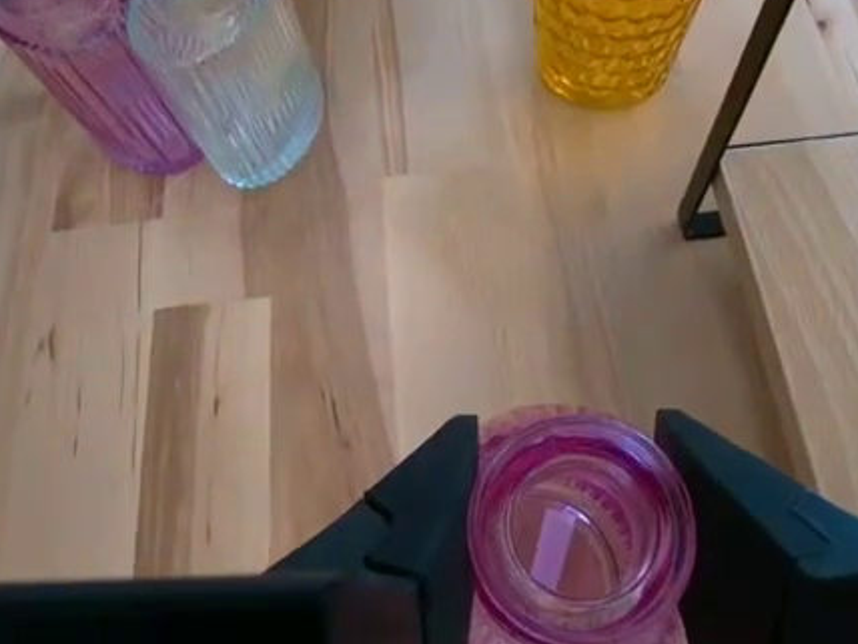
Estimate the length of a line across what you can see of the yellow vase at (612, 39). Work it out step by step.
Physical size ≈ 5.7 cm
Edges: (538, 39), (682, 39)
Size in pixels = 682 - 538 = 144 px
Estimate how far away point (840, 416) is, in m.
0.181
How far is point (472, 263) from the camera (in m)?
0.252
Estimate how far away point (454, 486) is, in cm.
7.8
